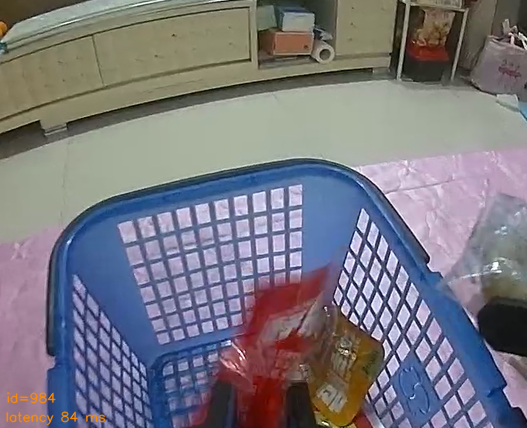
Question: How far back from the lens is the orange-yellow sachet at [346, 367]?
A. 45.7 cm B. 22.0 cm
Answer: B. 22.0 cm

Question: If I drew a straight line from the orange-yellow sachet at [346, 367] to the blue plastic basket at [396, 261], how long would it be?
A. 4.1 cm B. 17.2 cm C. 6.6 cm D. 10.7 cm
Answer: C. 6.6 cm

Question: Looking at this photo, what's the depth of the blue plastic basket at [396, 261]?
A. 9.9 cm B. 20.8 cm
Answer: B. 20.8 cm

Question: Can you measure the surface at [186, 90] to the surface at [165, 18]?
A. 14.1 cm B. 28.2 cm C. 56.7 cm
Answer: B. 28.2 cm

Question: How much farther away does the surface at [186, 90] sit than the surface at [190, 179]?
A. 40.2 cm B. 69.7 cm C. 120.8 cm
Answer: C. 120.8 cm

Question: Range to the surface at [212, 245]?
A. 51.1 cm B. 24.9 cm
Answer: B. 24.9 cm

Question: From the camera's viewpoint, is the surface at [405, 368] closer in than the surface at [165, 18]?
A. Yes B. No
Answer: A. Yes

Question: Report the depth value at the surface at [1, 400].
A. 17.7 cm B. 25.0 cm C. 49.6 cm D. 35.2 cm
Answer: B. 25.0 cm

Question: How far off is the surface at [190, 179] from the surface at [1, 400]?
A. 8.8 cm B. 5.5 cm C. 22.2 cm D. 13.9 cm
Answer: C. 22.2 cm

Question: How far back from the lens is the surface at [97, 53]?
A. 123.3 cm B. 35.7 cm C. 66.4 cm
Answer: A. 123.3 cm

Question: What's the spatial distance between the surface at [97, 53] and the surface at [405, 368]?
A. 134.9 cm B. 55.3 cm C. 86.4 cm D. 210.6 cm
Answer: A. 134.9 cm

